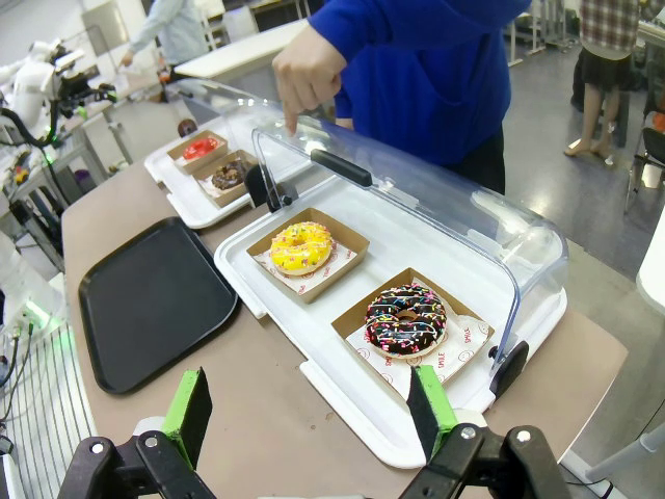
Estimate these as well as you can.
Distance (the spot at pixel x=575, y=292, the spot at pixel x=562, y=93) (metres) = 2.125
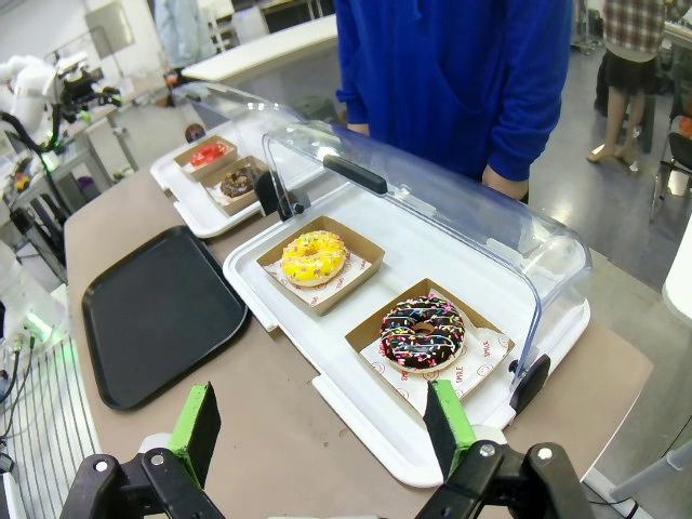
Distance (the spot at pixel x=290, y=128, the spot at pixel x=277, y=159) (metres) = 0.067
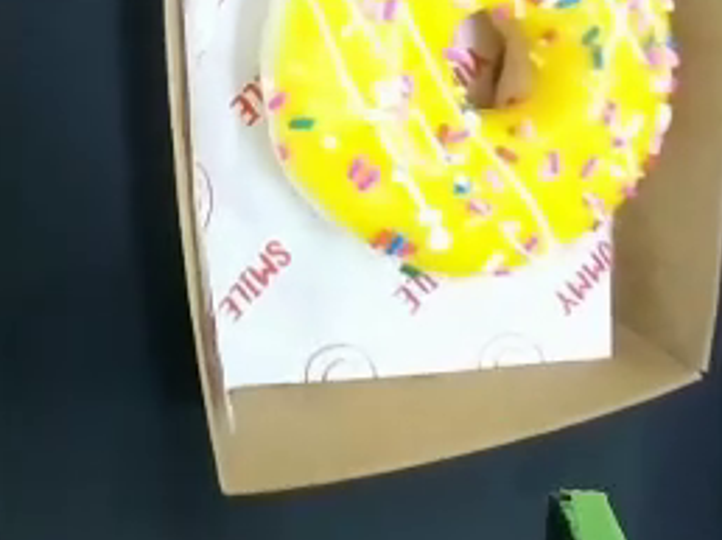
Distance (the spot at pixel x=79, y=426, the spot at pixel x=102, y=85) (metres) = 0.082
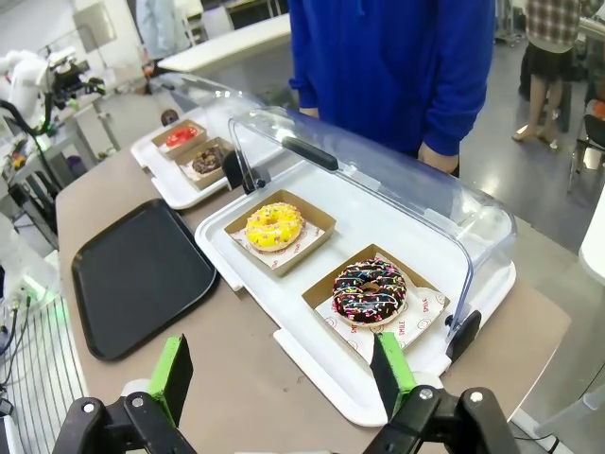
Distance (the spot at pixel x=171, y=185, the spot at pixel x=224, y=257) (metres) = 0.307
